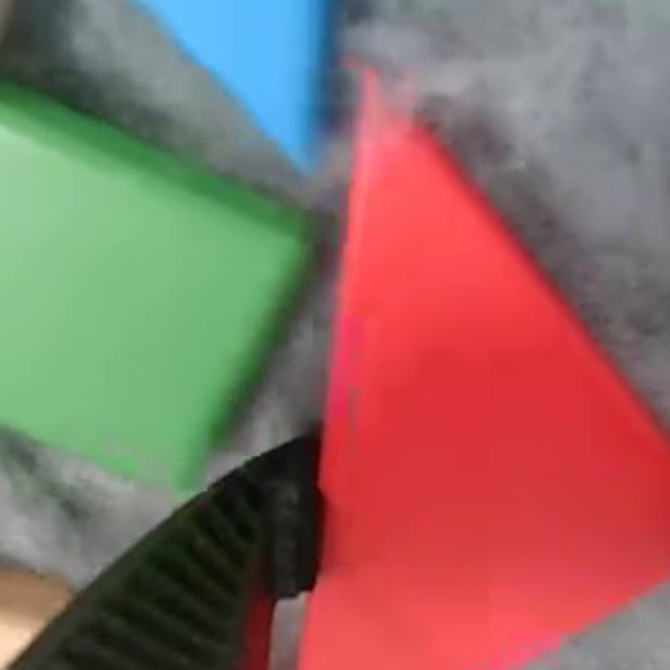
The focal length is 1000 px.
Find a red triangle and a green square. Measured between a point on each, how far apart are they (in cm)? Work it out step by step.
Red triangle: pixel (510, 496), depth ≈ 11.5 cm
Green square: pixel (98, 292), depth ≈ 10.1 cm
Gap in the image plane ≈ 4.9 cm
Depth gap = 11.5 - 10.1 = 1.4 cm
Total distance = sqrt(gap in the image plane^2 + depth gap^2) = sqrt(4.9^2 + 1.4^2) = 5.1 cm
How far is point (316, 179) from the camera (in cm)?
10.4
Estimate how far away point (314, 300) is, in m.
0.11
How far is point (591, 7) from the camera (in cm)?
9.5
